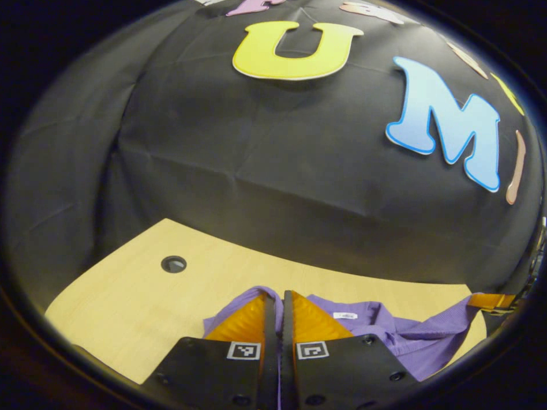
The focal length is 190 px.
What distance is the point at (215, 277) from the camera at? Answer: 0.334 m
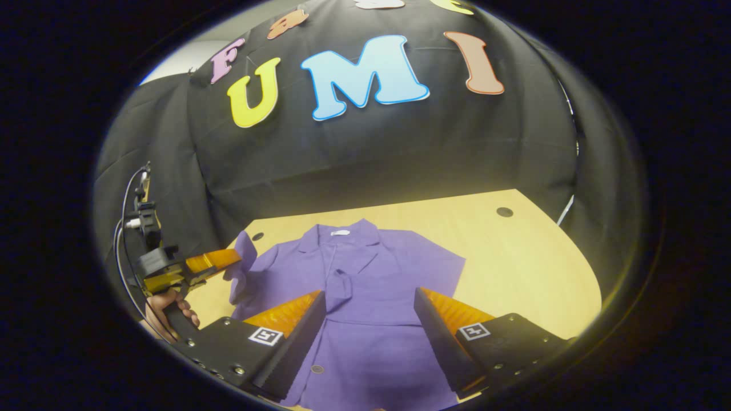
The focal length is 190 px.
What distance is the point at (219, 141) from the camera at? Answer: 0.575 m
